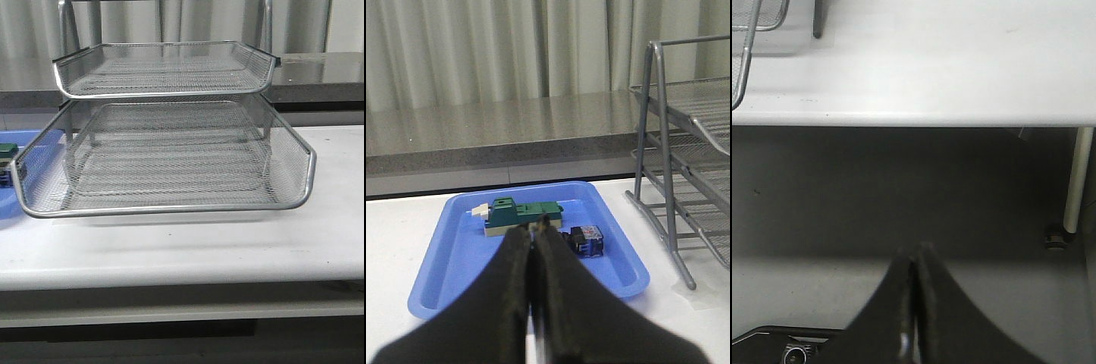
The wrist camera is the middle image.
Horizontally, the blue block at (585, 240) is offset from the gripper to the right.
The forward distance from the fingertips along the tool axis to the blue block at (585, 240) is 32.0 cm.
